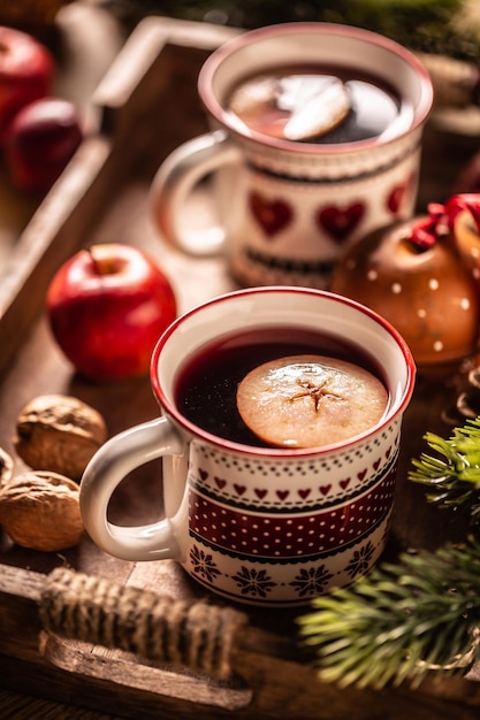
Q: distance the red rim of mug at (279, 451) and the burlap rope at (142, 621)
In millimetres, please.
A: It's about 75 millimetres.
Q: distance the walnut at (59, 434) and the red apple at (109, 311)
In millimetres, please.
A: It's about 70 millimetres.
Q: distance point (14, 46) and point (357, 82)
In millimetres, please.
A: It's about 227 millimetres.
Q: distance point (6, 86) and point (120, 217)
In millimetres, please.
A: It's about 123 millimetres.
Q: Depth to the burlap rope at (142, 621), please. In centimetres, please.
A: 57.5 centimetres from the camera.
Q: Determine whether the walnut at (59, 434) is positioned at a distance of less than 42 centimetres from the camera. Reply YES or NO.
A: NO
